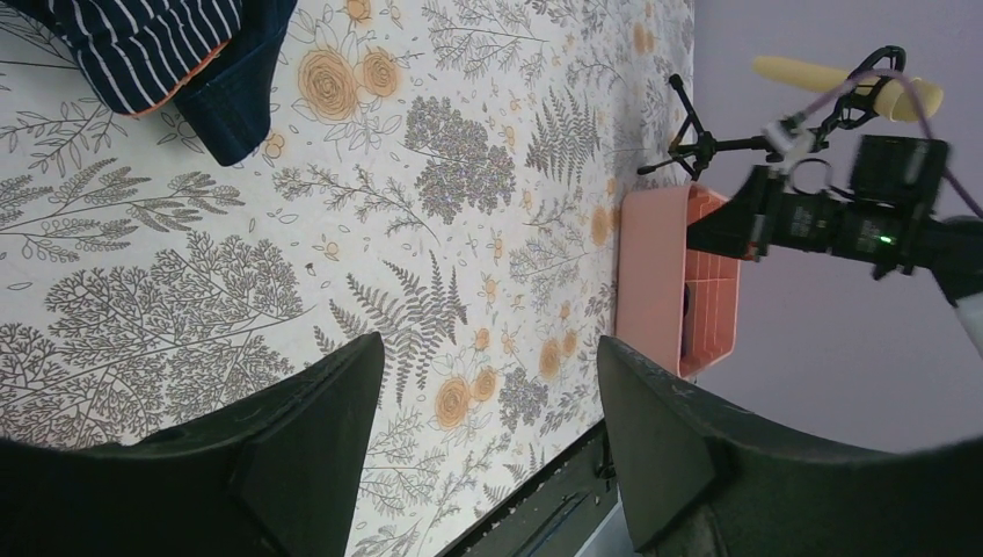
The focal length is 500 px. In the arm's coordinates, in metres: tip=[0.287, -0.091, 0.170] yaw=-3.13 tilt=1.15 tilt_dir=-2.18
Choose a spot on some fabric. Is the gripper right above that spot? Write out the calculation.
Fabric: at (410, 217)
Going straight down, the gripper lands at: (230, 313)
Error right in the image ≈ 0.122 m
Error up in the image ≈ 0.057 m
Image right, in the arm's axes = (cos(yaw), sin(yaw)) = (cos(-3.13), sin(-3.13)) = (-1.000, -0.012)
Image up, in the arm's axes = (-sin(yaw), cos(yaw)) = (0.012, -1.000)
Move = error right · image right + error up · image up = 0.122 · (-1.000, -0.012) + 0.057 · (0.012, -1.000) = (-0.121, -0.058) m
Target = tip + move = (0.287, -0.091) + (-0.121, -0.058) = (0.166, -0.149) m
Distance to move = √((-0.121)² + (-0.058)²) = 0.134 m
Lined up (within 0.02 m)? 0.134 ≥ 0.02, so no
